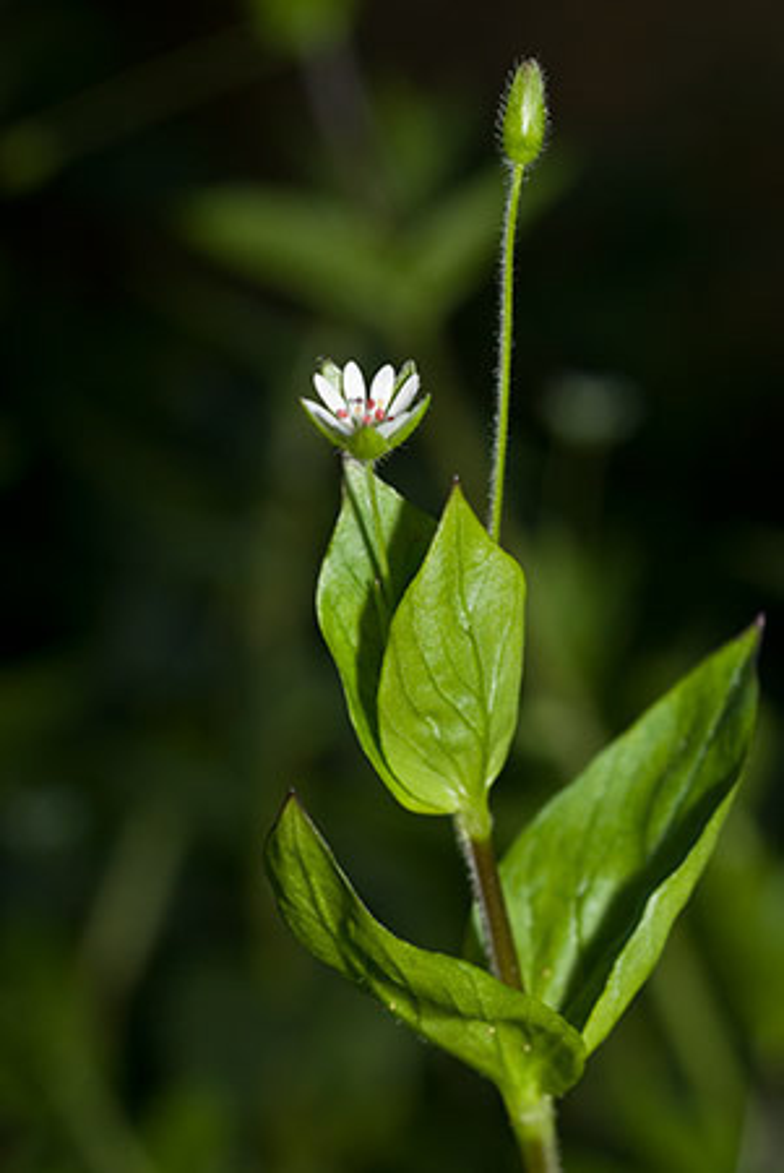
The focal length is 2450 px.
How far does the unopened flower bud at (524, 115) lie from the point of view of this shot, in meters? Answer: 0.188 m
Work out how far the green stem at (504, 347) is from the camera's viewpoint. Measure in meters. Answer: 0.180 m
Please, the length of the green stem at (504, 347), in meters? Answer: 0.028 m
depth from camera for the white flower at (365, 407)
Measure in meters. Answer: 0.193 m
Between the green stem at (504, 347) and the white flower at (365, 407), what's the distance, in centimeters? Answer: 1.7 cm
